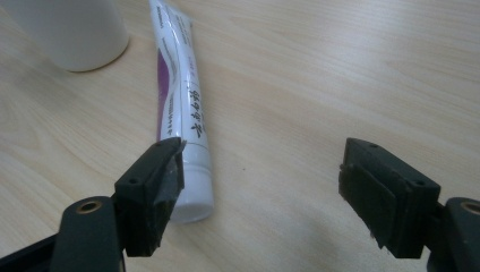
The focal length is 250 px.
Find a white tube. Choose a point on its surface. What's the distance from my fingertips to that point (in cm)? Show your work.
Where the fingertips would meet: pixel (259, 150), depth ≈ 11.2 cm
White tube: pixel (180, 113), depth ≈ 13.4 cm
Forward = object depth − fingertip depth = 13.4 − 11.2 = 2.2 cm
Right of the fingertips ≈ -4.1 cm
Down from the fingertips ≈ -1.8 cm
Total distance = √(forward² + right² + down²) = √(2.2² + (-4.1)² + (-1.8)²) = 5.0 cm
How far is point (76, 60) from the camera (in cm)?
20.0
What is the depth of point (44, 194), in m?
0.148
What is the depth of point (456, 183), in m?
0.132
